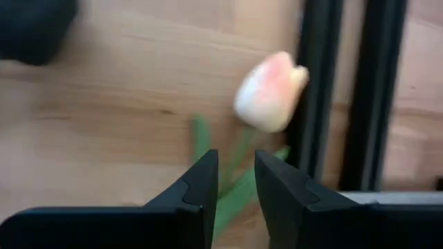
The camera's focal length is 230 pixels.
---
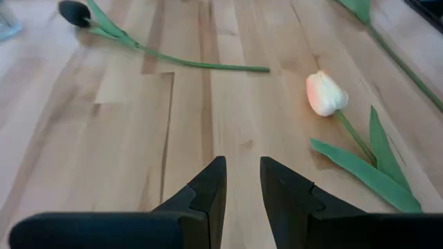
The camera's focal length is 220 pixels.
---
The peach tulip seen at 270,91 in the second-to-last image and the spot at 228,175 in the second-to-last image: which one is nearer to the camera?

The peach tulip seen at 270,91 in the second-to-last image

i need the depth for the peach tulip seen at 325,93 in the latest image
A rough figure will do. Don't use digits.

Twenty-one centimetres

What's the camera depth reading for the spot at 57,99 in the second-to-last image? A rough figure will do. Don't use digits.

Twelve centimetres

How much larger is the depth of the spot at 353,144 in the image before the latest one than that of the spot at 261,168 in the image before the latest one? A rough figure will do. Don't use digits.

Seven centimetres

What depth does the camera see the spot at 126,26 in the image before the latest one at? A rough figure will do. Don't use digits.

Thirteen centimetres

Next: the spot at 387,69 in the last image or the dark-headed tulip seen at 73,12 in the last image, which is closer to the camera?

The spot at 387,69 in the last image

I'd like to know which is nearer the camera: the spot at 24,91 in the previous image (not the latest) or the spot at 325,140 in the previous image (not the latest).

The spot at 24,91 in the previous image (not the latest)

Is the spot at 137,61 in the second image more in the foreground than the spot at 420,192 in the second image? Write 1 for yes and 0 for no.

0

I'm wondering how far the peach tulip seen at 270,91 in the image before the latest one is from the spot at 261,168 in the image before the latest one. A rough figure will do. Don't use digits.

Five centimetres

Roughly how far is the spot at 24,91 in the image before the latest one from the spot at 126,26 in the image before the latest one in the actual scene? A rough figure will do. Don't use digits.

Six centimetres

